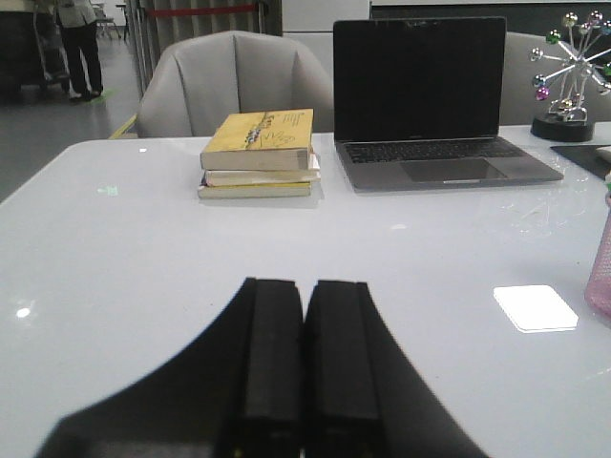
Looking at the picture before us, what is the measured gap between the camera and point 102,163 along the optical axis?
773 mm

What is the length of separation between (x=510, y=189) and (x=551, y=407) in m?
0.391

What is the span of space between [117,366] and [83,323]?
0.230 feet

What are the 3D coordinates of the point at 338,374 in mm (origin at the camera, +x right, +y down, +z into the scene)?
(5, 28, 79)

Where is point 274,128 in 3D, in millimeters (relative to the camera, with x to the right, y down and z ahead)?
(-48, -121, 712)

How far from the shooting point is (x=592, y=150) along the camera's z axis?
79.5 cm

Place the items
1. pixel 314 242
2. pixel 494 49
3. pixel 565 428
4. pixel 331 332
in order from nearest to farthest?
pixel 331 332 → pixel 565 428 → pixel 314 242 → pixel 494 49

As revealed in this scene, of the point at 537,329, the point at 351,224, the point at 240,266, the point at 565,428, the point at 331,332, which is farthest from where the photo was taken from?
the point at 351,224

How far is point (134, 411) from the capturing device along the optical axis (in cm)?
6.6

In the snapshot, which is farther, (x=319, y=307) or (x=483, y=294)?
(x=483, y=294)

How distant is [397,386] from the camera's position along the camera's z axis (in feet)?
0.257

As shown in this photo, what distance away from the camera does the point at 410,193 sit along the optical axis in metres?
0.648

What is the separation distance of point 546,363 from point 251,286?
1.066 ft

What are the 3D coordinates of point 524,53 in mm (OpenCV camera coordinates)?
(483, -341, 1045)

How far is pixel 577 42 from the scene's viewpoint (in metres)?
0.819

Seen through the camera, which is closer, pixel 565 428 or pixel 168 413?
pixel 168 413

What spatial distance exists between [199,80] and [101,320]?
0.825 m

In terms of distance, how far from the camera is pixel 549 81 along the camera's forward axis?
84.8 centimetres

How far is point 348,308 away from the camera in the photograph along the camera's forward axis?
3.99 inches

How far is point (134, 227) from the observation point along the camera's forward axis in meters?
0.566

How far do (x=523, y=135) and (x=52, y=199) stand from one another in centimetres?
80.2

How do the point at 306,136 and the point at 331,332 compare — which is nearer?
the point at 331,332

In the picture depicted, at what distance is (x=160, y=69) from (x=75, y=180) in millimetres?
476
